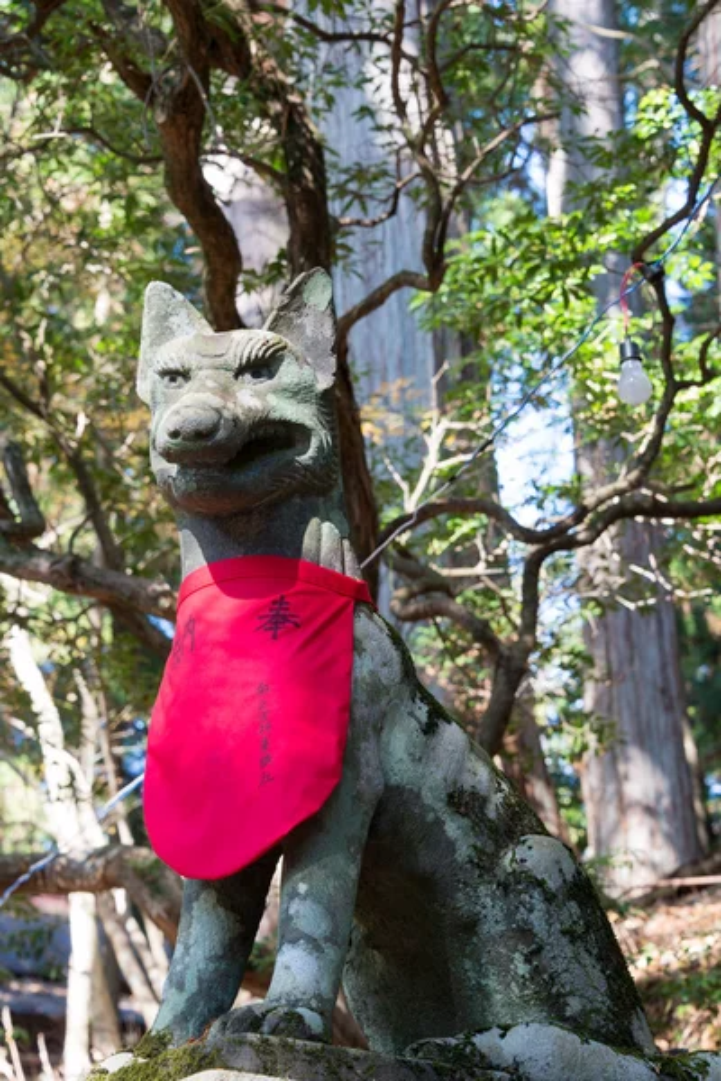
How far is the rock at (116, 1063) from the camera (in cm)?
294.3
